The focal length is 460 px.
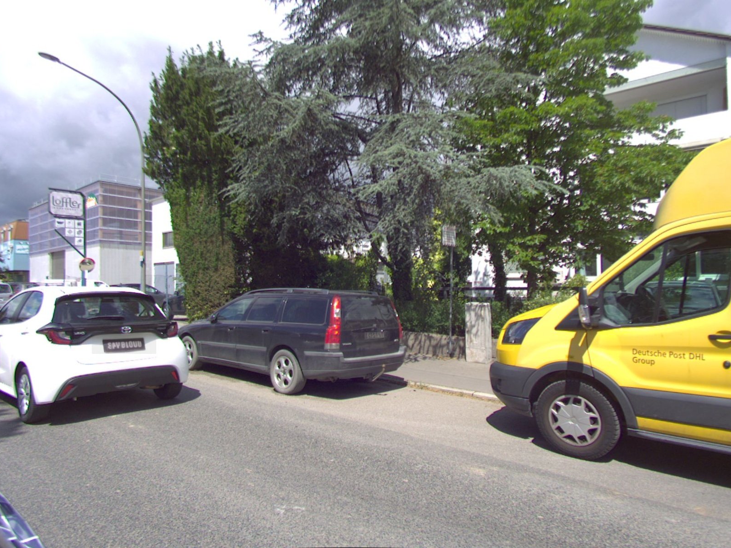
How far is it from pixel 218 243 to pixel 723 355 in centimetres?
1249

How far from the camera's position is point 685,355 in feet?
11.8

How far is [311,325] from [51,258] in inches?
2652

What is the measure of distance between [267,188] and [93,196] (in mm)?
48635

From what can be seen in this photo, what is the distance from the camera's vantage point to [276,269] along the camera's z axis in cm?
1477

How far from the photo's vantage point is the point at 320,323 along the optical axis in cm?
609

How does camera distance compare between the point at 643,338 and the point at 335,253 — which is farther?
the point at 335,253

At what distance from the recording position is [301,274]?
15.5 m

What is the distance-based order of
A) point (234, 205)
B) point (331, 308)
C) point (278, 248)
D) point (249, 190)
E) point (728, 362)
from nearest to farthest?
point (728, 362), point (331, 308), point (249, 190), point (234, 205), point (278, 248)

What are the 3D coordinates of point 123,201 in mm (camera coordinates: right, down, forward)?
(-29312, -8560, 54143)

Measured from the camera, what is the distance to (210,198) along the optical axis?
13572mm

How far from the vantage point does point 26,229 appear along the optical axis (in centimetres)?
7294

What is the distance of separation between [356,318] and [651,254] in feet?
11.5

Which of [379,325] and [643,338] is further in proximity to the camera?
[379,325]

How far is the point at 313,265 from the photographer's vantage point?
1601 cm

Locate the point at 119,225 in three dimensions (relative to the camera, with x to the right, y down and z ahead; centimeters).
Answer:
(-2732, -520, 4966)

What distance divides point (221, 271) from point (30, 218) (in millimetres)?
68193

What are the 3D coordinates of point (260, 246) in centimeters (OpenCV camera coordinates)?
(-311, -79, 1335)

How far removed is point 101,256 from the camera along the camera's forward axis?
48.4m

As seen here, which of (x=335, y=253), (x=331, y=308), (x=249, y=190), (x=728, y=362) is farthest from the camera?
(x=335, y=253)

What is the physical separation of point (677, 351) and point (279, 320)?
4.68 meters

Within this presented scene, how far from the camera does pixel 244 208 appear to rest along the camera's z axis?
12.5 m

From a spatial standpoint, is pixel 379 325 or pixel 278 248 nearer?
pixel 379 325
